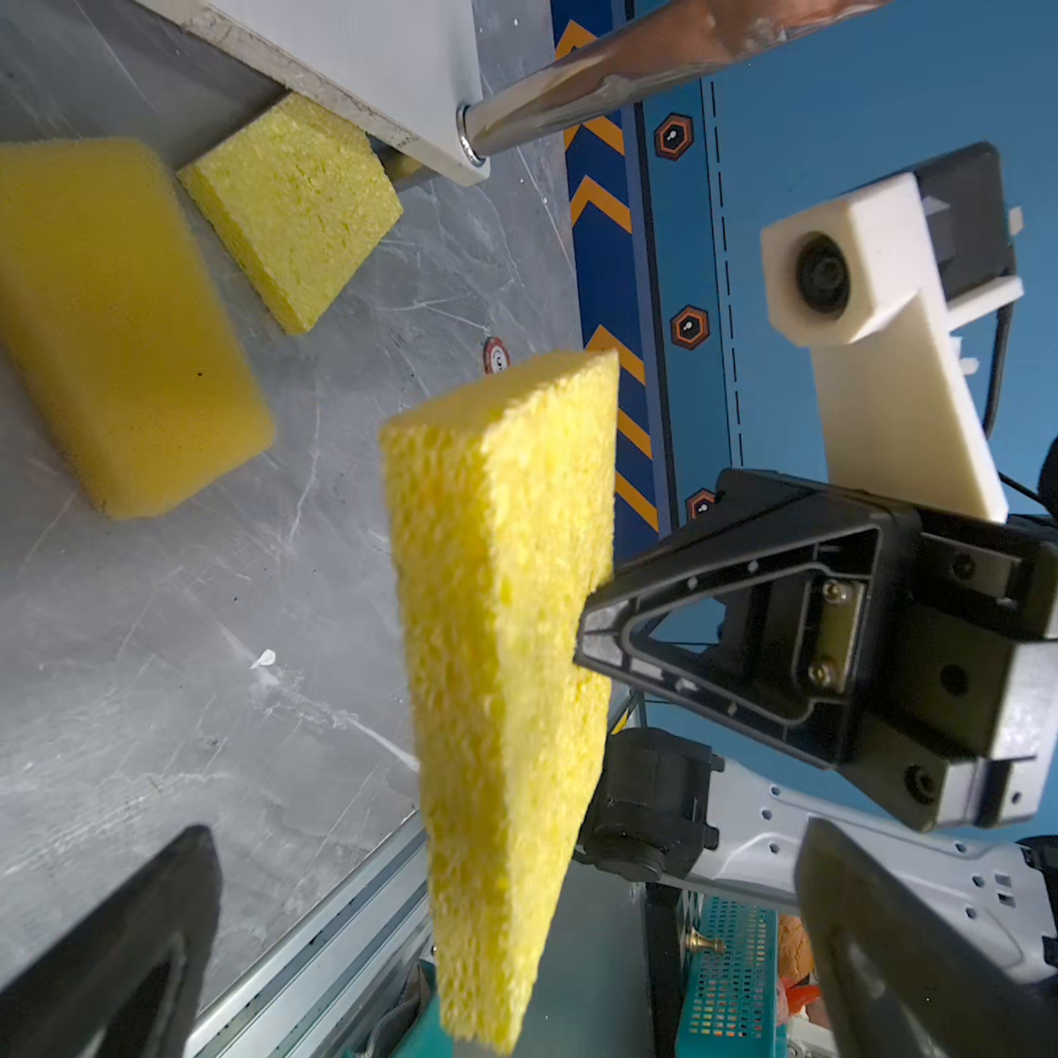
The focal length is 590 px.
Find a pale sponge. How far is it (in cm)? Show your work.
Location: (58, 222)
Edges: (9, 357), (196, 246)
Size in pixels = sqrt((196 - 9)**2 + (357 - 246)**2) = 217 px
Actual size ~ 7.3 cm
Depth = focal length * actual size / size in pixels = 590 * 7.3 / 217 = 19.8 cm
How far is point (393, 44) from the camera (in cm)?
28.1
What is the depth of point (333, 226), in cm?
30.9
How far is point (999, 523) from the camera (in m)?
0.14
